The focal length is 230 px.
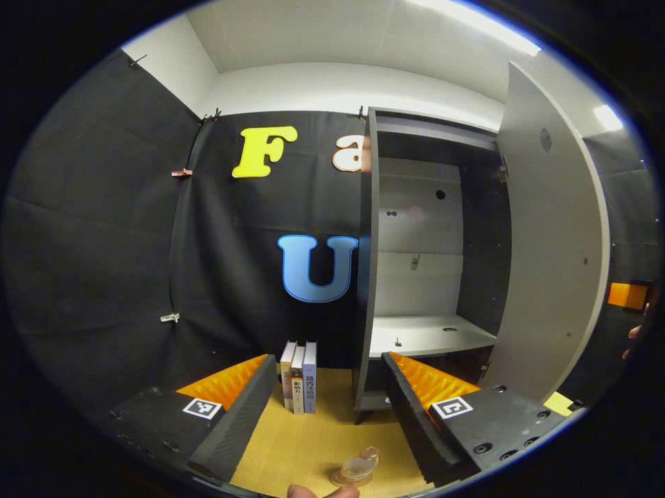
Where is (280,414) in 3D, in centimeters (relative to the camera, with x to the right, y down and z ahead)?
(-15.3, 57.1, 47.8)

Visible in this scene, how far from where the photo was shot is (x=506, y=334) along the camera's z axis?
14.64 inches

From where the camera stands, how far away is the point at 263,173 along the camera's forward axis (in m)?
0.858

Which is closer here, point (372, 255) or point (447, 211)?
point (372, 255)

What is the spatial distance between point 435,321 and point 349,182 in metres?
0.684

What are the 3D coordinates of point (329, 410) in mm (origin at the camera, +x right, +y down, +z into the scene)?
(-6, 577, 521)

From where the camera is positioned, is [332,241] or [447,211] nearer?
[447,211]

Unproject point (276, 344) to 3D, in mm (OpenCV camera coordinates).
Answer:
(-234, 460, 835)

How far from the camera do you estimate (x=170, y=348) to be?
0.676 metres

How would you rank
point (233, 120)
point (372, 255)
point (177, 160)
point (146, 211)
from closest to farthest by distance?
point (372, 255) → point (146, 211) → point (177, 160) → point (233, 120)

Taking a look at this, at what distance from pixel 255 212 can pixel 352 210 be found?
391mm

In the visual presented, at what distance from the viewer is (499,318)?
0.424 metres

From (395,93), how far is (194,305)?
1622mm

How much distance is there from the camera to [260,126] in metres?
0.866

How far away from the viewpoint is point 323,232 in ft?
2.819

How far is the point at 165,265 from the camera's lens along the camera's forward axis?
73.0 cm

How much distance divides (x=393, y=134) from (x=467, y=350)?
72.2cm

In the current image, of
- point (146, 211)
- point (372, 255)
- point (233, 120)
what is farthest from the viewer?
point (233, 120)

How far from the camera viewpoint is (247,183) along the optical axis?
0.849m

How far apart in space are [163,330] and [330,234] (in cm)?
84.5

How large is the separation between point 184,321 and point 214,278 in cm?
28.5

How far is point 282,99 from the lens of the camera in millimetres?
912

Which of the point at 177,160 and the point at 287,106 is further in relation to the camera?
the point at 287,106
